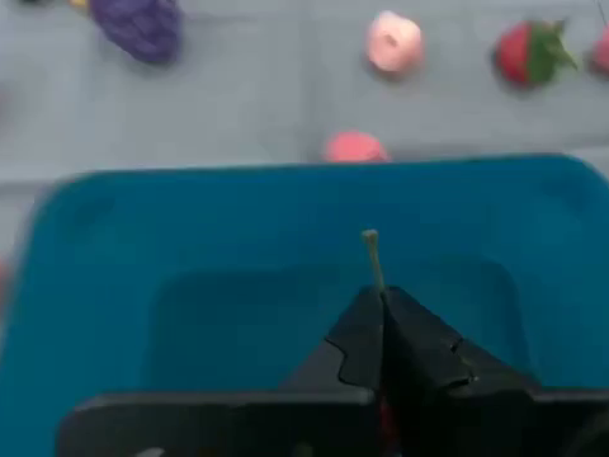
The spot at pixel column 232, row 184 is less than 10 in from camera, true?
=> Yes.
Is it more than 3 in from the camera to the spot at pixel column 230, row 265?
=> Yes.
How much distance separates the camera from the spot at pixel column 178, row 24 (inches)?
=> 9.6 in or so.
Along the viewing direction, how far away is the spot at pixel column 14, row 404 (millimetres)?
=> About 115 mm from the camera.
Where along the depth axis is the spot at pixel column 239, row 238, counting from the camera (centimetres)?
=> Depth: 16.6 cm.
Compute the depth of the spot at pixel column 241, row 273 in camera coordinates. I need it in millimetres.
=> Close to 187 mm.
